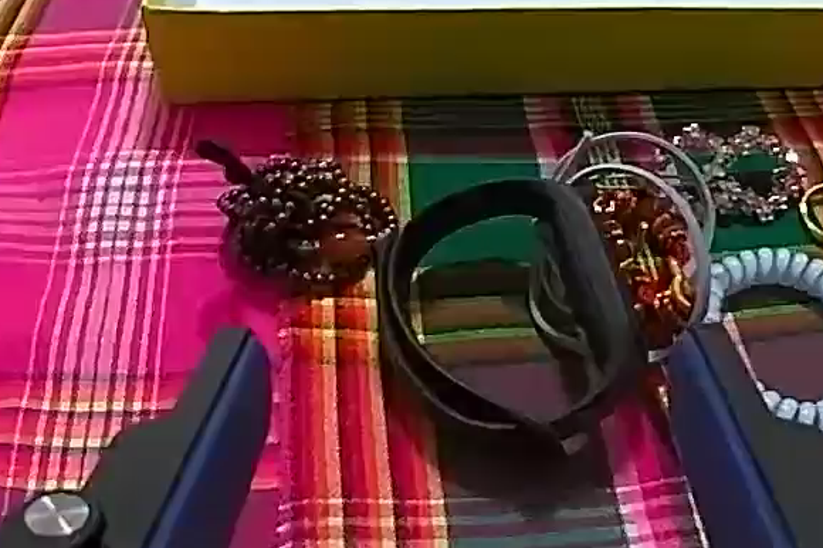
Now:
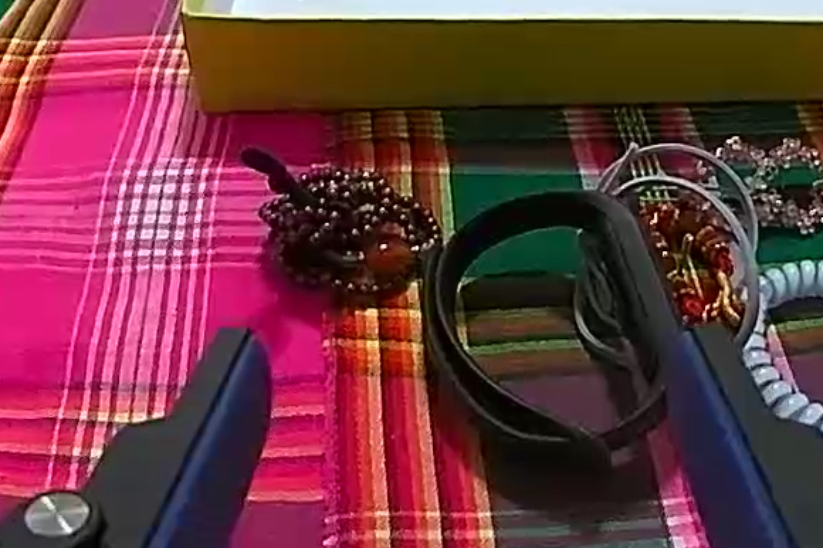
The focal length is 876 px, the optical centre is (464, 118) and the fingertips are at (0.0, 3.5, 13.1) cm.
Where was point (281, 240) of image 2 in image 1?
[239, 230]
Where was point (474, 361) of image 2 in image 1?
[427, 349]
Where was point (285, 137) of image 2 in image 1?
[247, 128]
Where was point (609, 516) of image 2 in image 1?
[560, 502]
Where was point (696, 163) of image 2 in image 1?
[653, 151]
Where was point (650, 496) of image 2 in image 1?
[603, 483]
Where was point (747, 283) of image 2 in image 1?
[700, 271]
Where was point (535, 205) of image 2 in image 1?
[490, 193]
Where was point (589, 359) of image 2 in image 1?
[542, 347]
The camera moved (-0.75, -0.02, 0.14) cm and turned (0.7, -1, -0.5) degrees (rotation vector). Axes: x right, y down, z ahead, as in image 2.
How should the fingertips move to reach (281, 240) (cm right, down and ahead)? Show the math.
Same point in image 1: (239, 230)
Lens distortion: too large to triangulate
Depth ≈ 20.9 cm
Right of the camera ≈ -4.5 cm
Down from the camera ≈ 3.0 cm
From the fingertips = (right, down, depth) - fingertips = (-4.5, 3.0, 20.9) - (0.0, 3.5, 13.1) = (-4.5, -0.5, 7.8) cm
If I closed now, would that point be between the fingertips? no
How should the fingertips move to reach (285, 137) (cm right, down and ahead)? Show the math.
Same point in image 1: (247, 128)
Lens distortion: too large to triangulate
Depth ≈ 25.0 cm
Right of the camera = (x - centre x) * depth / focal length = (285 - 464) * 25.0 / 876 = -5.1 cm
Down from the camera = (y - centre y) * depth / focal length = (137 - 118) * 25.0 / 876 = 0.5 cm
From the fingertips = (right, down, depth) - fingertips = (-5.1, 0.5, 25.0) - (0.0, 3.5, 13.1) = (-5.1, -3.0, 11.9) cm
If I closed now, would that point be between the fingertips? no
